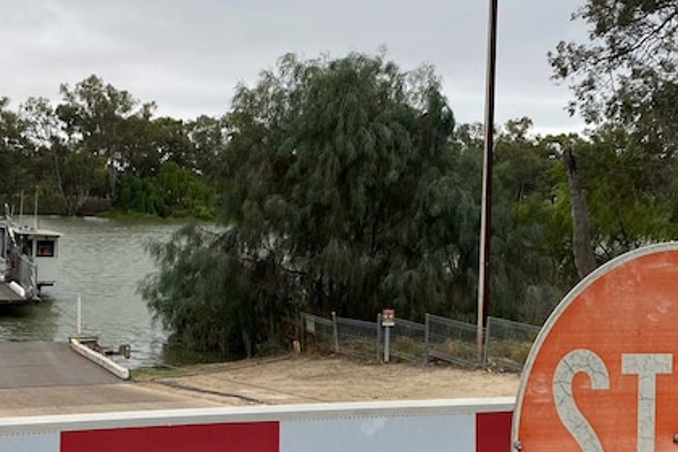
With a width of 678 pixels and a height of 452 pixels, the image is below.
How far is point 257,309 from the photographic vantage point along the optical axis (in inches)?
1223

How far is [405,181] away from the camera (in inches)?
1173

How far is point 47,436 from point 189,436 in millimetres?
346

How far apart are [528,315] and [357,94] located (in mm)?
7682

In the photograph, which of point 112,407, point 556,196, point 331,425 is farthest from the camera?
point 556,196

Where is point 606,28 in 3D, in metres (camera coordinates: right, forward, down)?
(5.66, 22.92, -4.22)

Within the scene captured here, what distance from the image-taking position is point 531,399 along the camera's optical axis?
2.69 meters

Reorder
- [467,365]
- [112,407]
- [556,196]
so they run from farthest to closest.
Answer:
[556,196] > [467,365] > [112,407]

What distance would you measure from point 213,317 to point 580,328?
2932cm

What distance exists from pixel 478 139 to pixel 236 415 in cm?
3050

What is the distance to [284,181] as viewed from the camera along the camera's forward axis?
1200 inches

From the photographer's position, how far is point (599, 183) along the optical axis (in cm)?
3044

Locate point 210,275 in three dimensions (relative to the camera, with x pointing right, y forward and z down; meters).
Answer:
(-3.79, 30.38, 1.45)

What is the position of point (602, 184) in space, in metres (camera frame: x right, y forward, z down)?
(7.26, 29.67, -1.13)

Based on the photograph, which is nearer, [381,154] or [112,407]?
[112,407]

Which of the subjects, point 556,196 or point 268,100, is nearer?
point 268,100

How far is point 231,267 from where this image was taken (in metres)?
30.6

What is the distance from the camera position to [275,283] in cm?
3104

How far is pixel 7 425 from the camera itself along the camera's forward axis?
7.77ft

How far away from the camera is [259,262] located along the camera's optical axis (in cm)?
3100

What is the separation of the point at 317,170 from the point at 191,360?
683 centimetres

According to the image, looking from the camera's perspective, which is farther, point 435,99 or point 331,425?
point 435,99

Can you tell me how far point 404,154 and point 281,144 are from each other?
3537 mm
